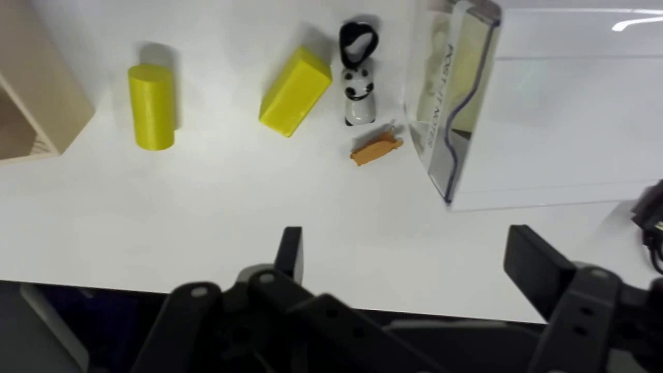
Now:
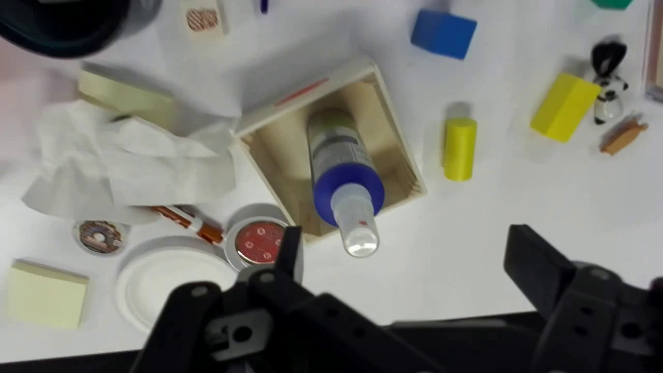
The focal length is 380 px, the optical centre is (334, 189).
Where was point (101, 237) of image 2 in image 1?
out of view
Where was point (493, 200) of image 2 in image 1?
[224, 182]
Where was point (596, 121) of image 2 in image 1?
[346, 122]
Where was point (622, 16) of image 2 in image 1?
out of view
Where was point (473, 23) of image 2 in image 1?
out of view
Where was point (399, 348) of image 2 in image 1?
on the gripper
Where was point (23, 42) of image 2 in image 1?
out of view
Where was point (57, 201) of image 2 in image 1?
out of view
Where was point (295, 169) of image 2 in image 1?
out of view
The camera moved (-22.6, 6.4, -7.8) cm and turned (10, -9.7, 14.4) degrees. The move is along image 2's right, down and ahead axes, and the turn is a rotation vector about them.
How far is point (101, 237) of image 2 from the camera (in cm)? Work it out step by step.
Match in image 1: out of view, so can't triangulate
Depth ≈ 37.1 cm
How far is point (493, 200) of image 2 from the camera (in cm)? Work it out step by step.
Match in image 1: (224, 182)
Lens distortion: small
Corrected for the turn = (224, 182) rotated by (-10, 9.7, -14.4) degrees = (299, 267)
Parallax in x = 299 − 493 = -194 px
Pixels from centre = 299 − 334 = -35 px
Depth = (focal length × move right − pixels from centre × move ahead) ÷ parallax = (380 × (-22.6) − (-35) × (-7.8)) ÷ (-194) = (-8588 − 273) ÷ (-194) = -8861 ÷ (-194) = 45.7 cm
